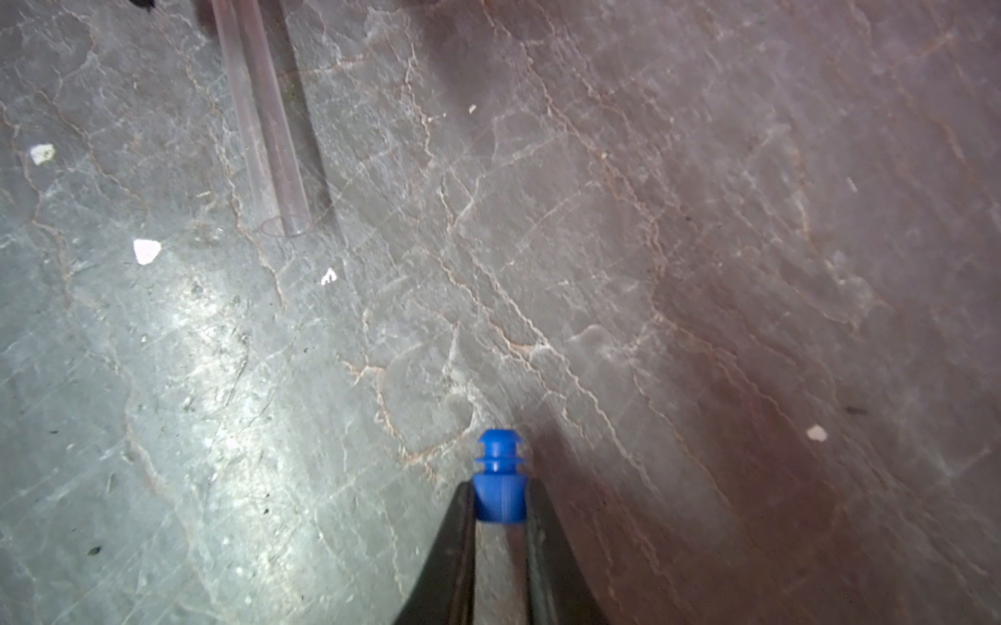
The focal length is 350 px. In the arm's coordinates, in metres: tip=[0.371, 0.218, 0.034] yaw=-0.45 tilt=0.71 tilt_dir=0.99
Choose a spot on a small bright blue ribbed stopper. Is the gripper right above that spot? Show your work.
Small bright blue ribbed stopper: at (497, 454)
Spot straight below the gripper: (497, 507)
Gap right in the image ~ -0.001 m
Gap up in the image ~ 0.013 m
Image right, in the arm's axes = (cos(yaw), sin(yaw)) = (cos(-0.45), sin(-0.45)) = (0.900, -0.435)
Image up, in the arm's axes = (-sin(yaw), cos(yaw)) = (0.435, 0.900)
Move = gap right * image right + gap up * image up = -0.001 * (0.900, -0.435) + 0.013 * (0.435, 0.900) = (0.005, 0.012) m
Target = tip + move = (0.371, 0.218) + (0.005, 0.012) = (0.376, 0.230) m
Distance to move = sqrt(0.005**2 + 0.012**2) = 0.013 m
Lined up (within 0.02 m)? 0.013 < 0.02, so yes
